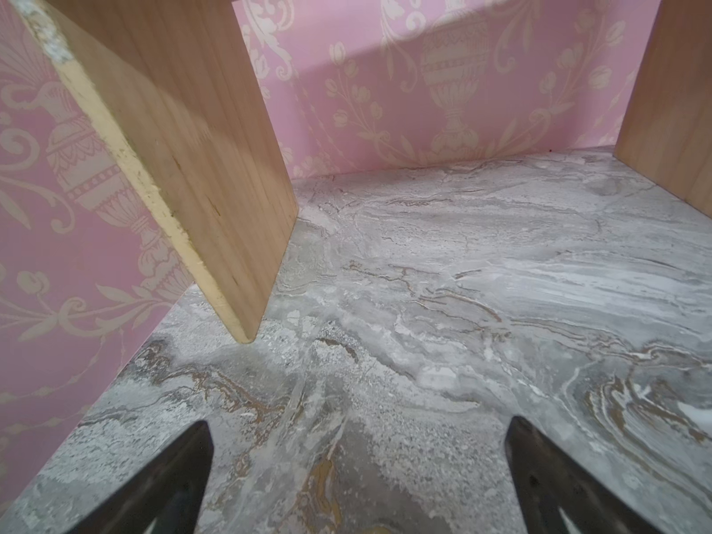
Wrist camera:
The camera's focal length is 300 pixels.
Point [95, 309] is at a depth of 11.4 inches.
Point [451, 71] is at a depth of 14.8 inches.
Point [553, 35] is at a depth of 13.1 inches.
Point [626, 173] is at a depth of 12.0 inches.
